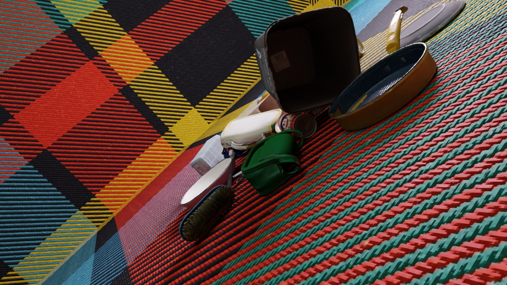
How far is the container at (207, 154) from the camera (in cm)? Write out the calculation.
Edge pixels: (190, 164), (220, 140)
Real size across the line of sight ≈ 12.5 cm
Apparent size = √((220 - 190)² + (164 - 140)²) = 38 px
Focal length ≈ 360 px
Distance = focal length × real size / apparent size = 360 × 12.5 / 38 = 118.4 cm
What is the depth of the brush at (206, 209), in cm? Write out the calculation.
Edge pixels: (231, 188), (182, 238)
Real size across the line of sight ≈ 14.7 cm
Apparent size = √((231 - 182)² + (238 - 188)²) = 70 px
Distance = focal length × real size / apparent size = 360 × 14.7 / 70 = 75.6 cm
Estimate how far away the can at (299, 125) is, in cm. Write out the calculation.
Edge pixels: (278, 119), (317, 128)
Real size across the line of sight ≈ 8.9 cm
Apparent size = √((317 - 278)² + (128 - 119)²) = 40 px
Distance = focal length × real size / apparent size = 360 × 8.9 / 40 = 80.1 cm
